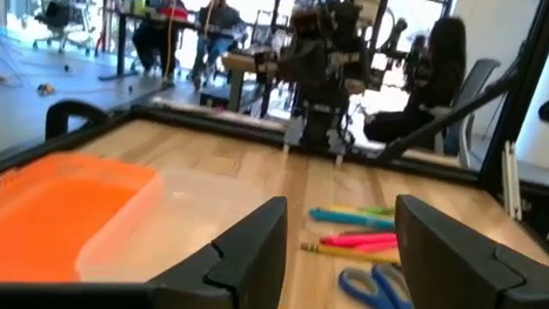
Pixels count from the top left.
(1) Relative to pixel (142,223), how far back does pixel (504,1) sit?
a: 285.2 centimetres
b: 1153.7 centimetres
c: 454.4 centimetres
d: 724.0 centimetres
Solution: a
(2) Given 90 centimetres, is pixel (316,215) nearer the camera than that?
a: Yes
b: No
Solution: a
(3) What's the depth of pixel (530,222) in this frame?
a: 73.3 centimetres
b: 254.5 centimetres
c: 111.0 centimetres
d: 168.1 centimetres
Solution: a
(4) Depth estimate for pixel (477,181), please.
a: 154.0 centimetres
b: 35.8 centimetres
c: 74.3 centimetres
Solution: c
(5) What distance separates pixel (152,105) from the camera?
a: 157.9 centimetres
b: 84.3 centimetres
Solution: b
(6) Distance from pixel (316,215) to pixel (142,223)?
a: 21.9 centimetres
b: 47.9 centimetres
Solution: a
